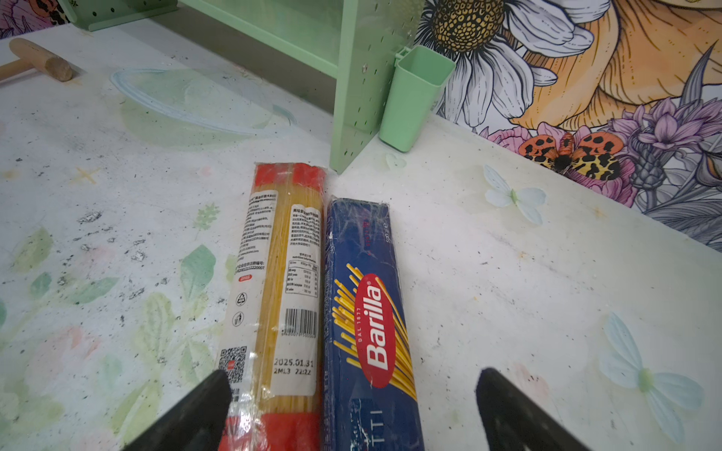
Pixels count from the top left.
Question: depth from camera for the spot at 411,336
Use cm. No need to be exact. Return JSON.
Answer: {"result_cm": 25}

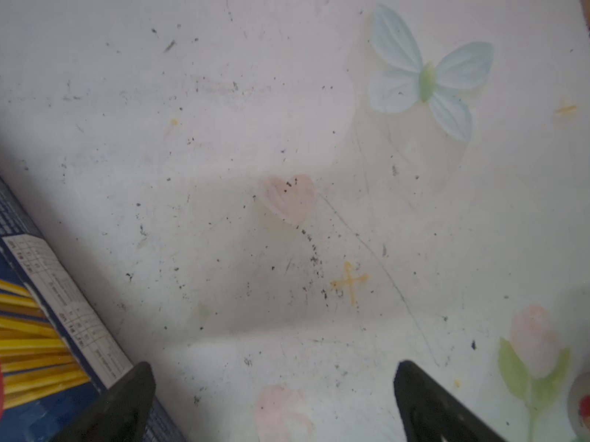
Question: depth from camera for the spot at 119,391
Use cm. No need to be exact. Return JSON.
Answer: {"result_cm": 7}

